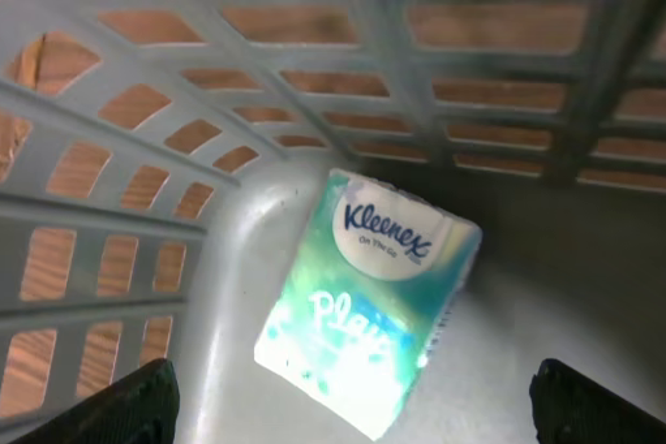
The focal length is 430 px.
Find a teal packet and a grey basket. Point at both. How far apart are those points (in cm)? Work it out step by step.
Teal packet: pixel (387, 249), depth ≈ 13.3 cm
Grey basket: pixel (615, 288), depth ≈ 13.3 cm
Gap in the image plane ≈ 7.3 cm
Depth gap = 13.3 - 13.3 = 0.0 cm
Straight-line distance = √(gap in the image plane² + depth gap²) = √(7.3² + 0.0²) = 7.3 cm
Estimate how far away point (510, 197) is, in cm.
14.3
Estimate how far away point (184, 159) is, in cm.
14.8
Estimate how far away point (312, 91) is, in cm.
10.6
